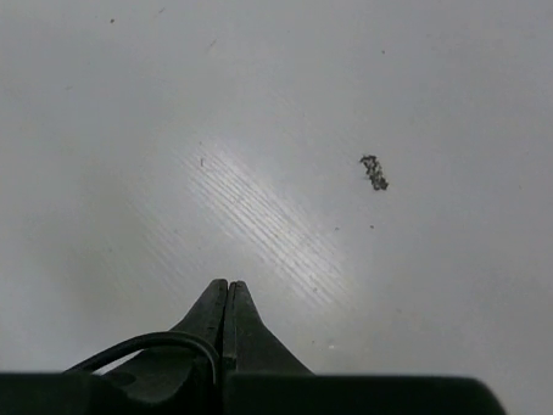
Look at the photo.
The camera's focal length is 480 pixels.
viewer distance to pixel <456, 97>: 34.4 centimeters.
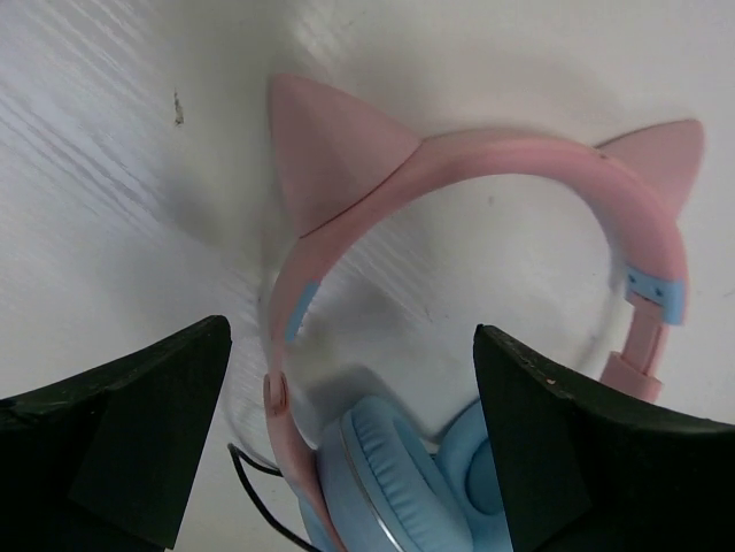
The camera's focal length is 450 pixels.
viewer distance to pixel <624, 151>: 17.6 centimeters.
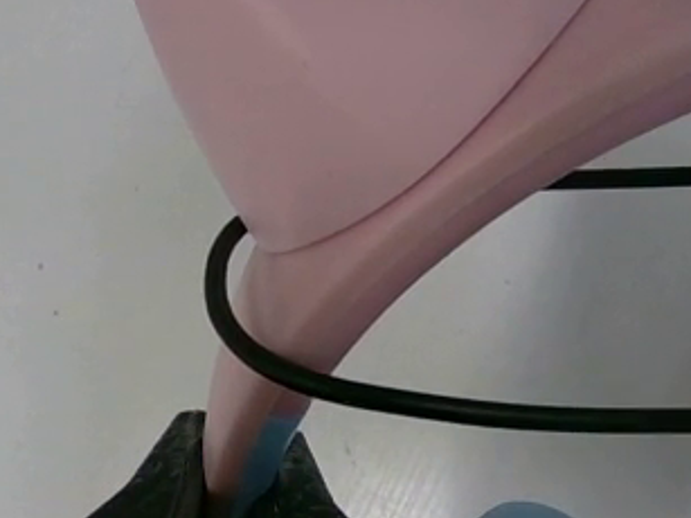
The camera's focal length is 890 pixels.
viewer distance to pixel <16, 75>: 42.3 centimeters.
